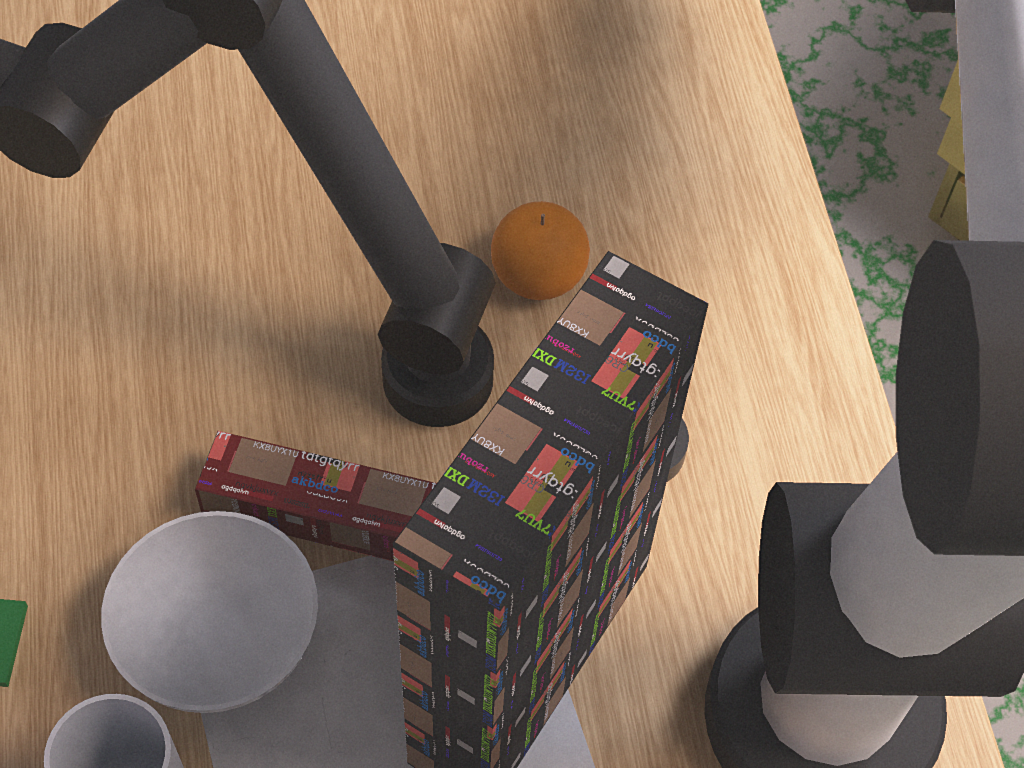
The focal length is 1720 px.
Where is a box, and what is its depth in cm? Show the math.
Position in the image: (310, 494)
Edge pixels: (303, 538), (323, 456)
Apparent span = √((323 - 303)² + (538 - 456)²) = 84 px
Actual span ≈ 5.4 cm
Distance from the camera = focal length · actual span / apparent span = 1720 · 5.4 / 84 = 110.6 cm
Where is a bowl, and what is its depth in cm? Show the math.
Position in the image: (209, 611)
Edge pixels: (134, 687), (285, 535)
Apparent span = √((285 - 134)² + (687 - 535)²) = 214 px
Actual span ≈ 12.9 cm
Distance from the camera = focal length · actual span / apparent span = 1720 · 12.9 / 214 = 103.7 cm
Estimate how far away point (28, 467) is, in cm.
114.0
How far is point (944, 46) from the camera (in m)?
2.519
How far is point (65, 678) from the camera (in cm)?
106.6
